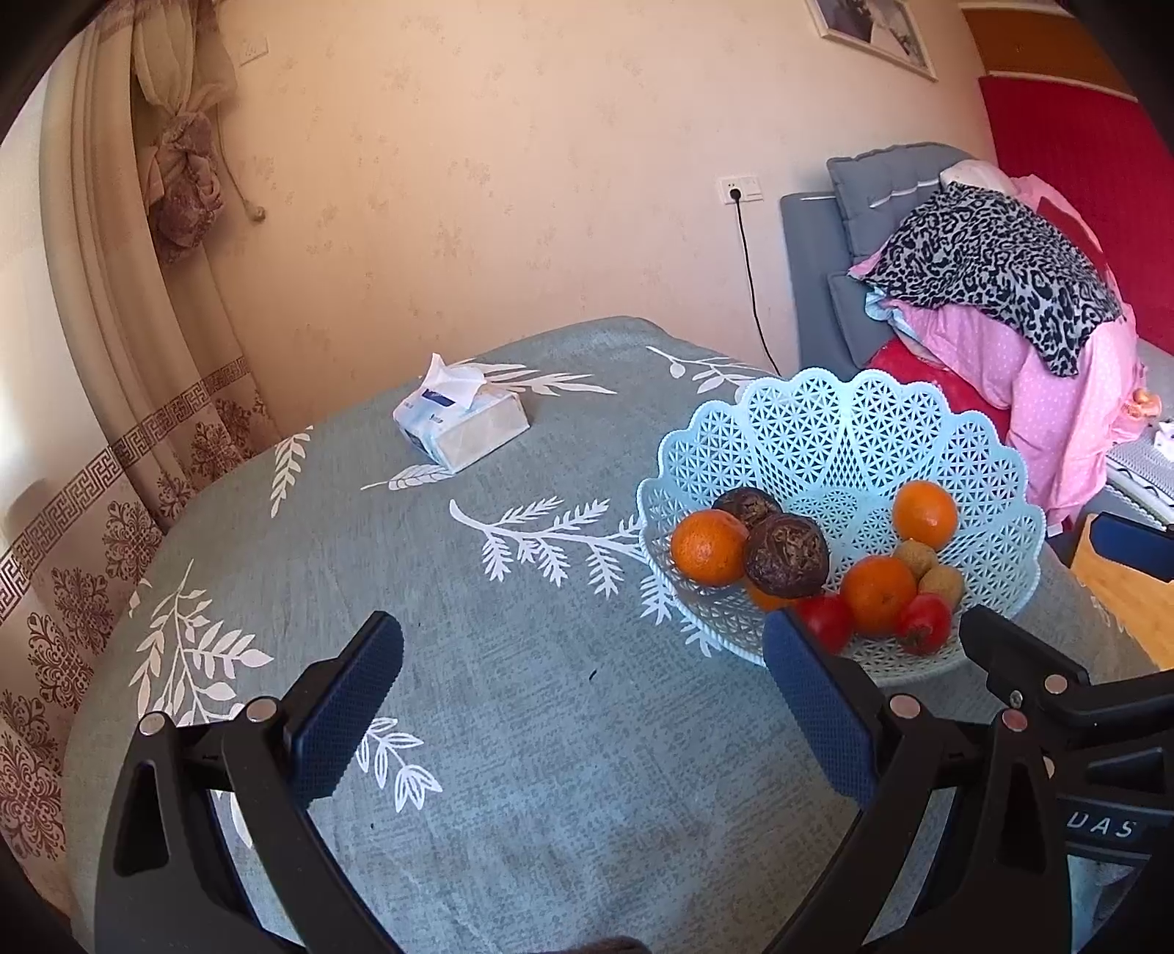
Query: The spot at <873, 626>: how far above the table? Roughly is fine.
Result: 0.02 m
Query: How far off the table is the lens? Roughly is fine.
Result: 0.20 m
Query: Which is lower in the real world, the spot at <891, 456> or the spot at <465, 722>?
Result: the spot at <465, 722>
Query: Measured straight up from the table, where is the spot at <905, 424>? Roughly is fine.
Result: 0.04 m
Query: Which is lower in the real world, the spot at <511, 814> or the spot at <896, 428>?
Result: the spot at <511, 814>
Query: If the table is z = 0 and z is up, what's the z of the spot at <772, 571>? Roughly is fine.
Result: 0.05 m
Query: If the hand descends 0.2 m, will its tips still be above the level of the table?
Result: nope
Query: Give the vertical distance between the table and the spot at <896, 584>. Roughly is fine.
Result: 0.04 m
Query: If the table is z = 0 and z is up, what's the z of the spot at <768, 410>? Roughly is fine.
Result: 0.05 m
